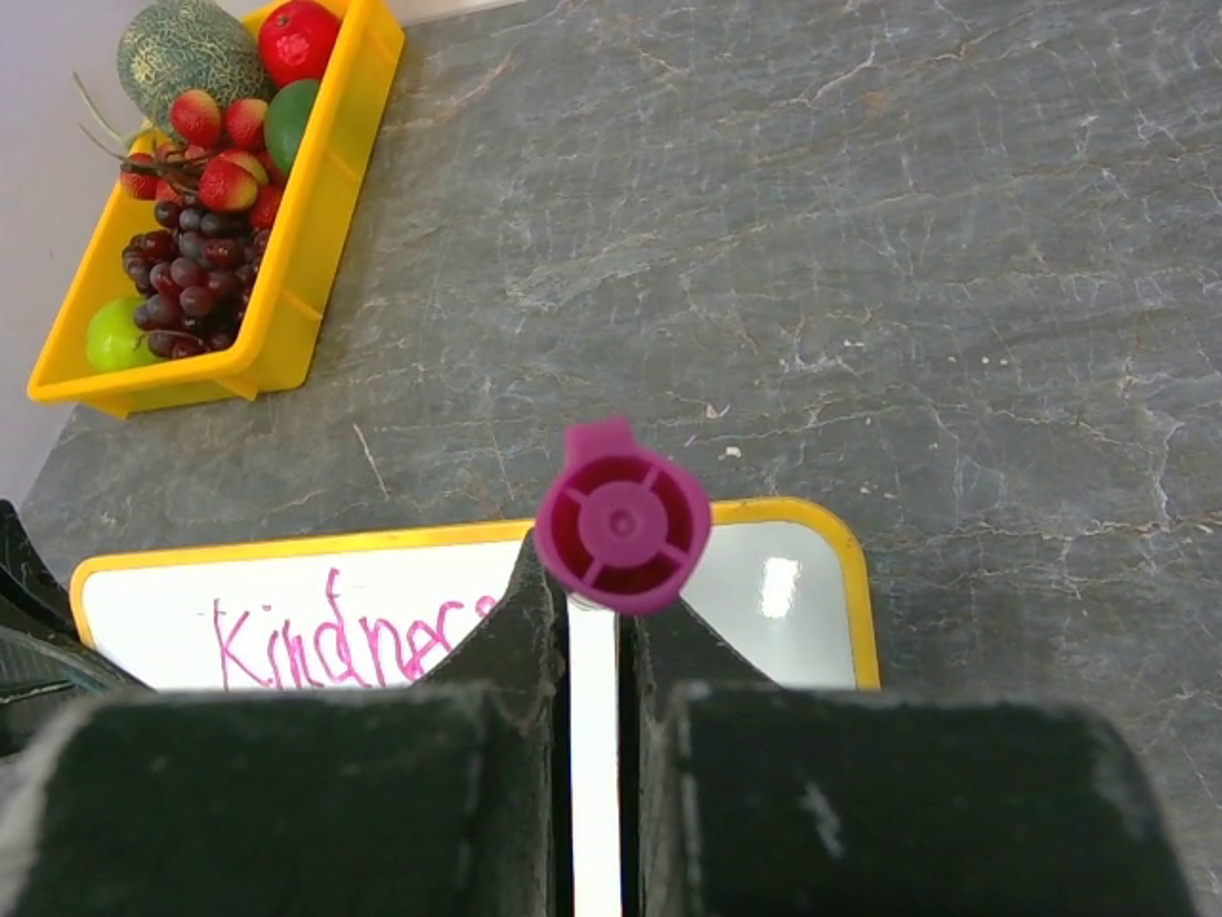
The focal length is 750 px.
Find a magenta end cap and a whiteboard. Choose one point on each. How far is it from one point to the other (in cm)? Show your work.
Magenta end cap: at (625, 516), depth ≈ 8.2 cm
Whiteboard: at (350, 610), depth ≈ 24.9 cm
Difference in the image plane ≈ 9.8 cm
Depth difference = 24.9 − 8.2 = 16.7 cm
Total distance = √(difference in the image plane² + depth difference²) = √(9.8² + 16.7²) = 19.4 cm
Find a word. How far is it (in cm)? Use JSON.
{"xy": [340, 654], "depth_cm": 25.4}
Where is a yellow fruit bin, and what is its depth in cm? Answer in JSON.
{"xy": [270, 358], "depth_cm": 48.9}
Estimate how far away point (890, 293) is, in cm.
35.4
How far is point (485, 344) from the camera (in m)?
0.456
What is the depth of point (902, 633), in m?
0.295
